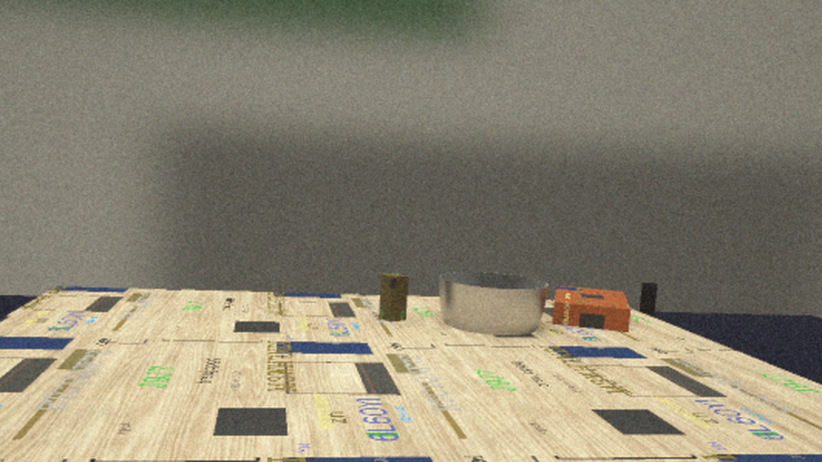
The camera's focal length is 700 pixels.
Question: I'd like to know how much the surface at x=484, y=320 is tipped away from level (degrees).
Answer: about 76°

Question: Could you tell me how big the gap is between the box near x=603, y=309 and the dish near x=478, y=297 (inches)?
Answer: about 0.8 inches

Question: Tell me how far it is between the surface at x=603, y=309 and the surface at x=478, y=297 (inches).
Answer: about 6.7 inches

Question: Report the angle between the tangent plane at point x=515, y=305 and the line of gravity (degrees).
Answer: about 5°

